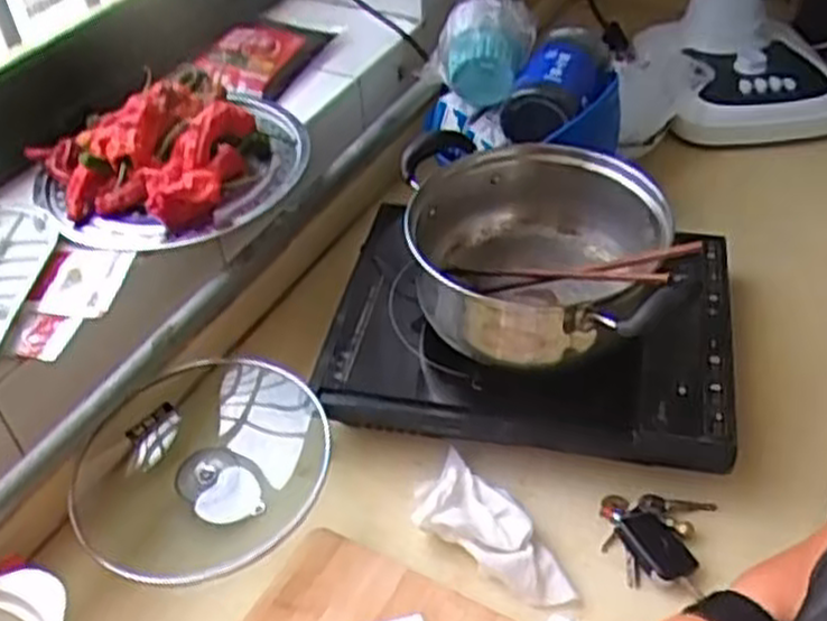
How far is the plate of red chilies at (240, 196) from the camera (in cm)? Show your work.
Edge pixels: (59, 231), (309, 136)
Actual span ≈ 24.4 cm
Apparent span = √((309 − 59)² + (231 − 136)²) = 267 px
Focal length ≈ 880 px
Distance = focal length × actual span / apparent span = 880 × 24.4 / 267 = 80.4 cm
